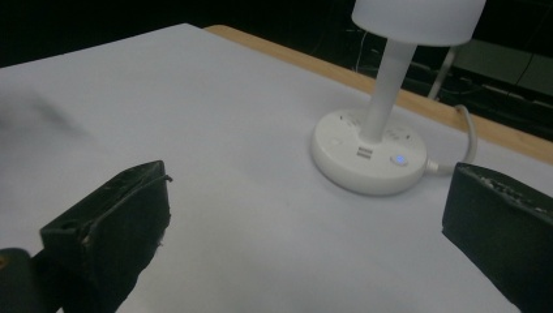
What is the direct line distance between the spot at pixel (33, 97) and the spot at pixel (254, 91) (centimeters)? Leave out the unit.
29.0
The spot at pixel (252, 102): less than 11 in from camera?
Nope
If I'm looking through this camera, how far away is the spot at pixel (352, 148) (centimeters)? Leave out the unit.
28.2
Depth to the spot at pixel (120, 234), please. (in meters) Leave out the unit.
0.064
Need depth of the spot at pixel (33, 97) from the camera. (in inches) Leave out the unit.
14.4
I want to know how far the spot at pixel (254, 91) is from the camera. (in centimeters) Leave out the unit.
41.2
